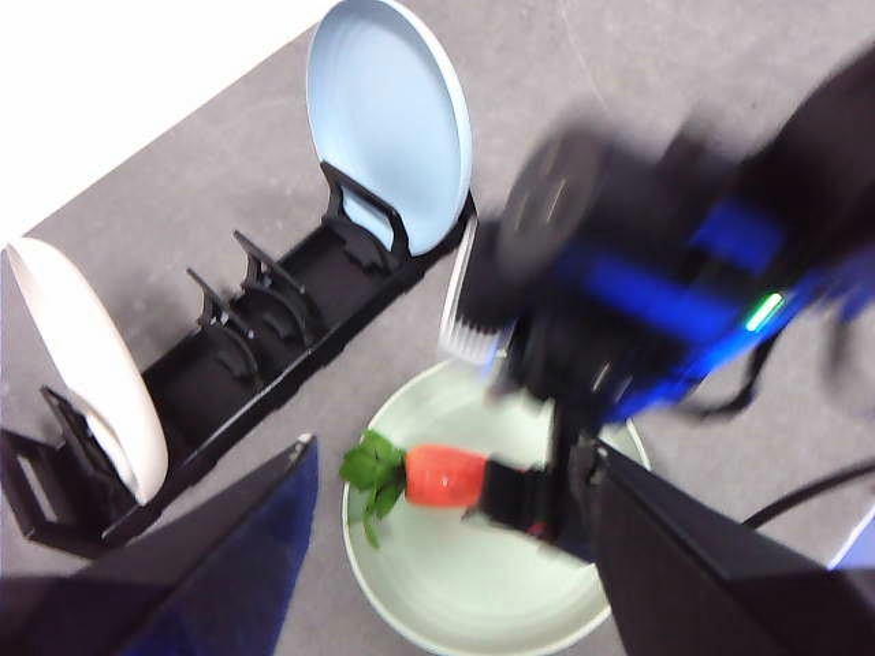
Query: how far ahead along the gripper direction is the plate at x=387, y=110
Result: Projected onto the approach axis, the distance from the fingertips to the plate at x=387, y=110 comes to 42.3 centimetres.
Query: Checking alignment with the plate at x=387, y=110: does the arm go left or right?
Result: In the photo, the plate at x=387, y=110 is found to the left of the gripper.
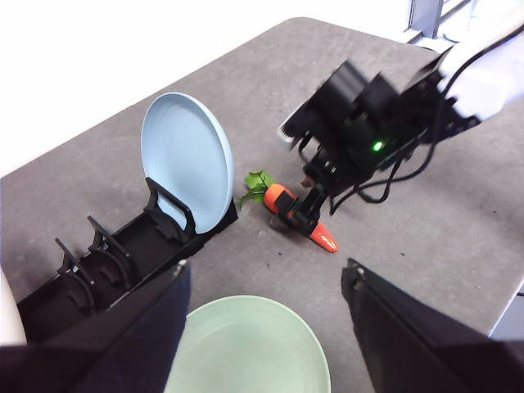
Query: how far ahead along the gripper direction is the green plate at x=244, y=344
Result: Projected onto the approach axis, the distance from the fingertips to the green plate comes to 23.6 centimetres.
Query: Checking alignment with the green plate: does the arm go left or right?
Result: In the photo, the green plate is found to the left of the gripper.
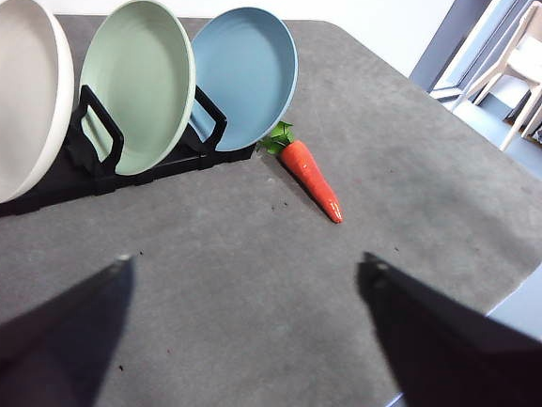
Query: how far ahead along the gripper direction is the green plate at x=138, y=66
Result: Projected onto the approach axis, the distance from the fingertips to the green plate comes to 41.6 centimetres.
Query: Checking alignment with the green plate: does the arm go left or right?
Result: In the photo, the green plate is found to the left of the gripper.
